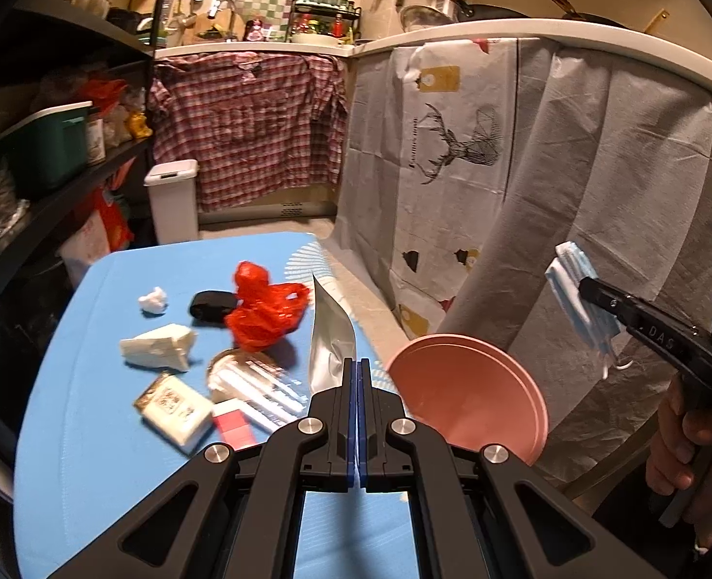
The z-distance from the camera to the point at (488, 499) is 53 mm.
Out of the point at (454, 292) and the point at (394, 496), the one further from the camera is the point at (454, 292).
The point at (485, 393) appears at a camera distance of 452 mm.
The point at (121, 248) sits deeper in the scene than the point at (173, 260), by 274 mm.
Relative to the camera, the point at (332, 437) sits at a depth of 77 mm.
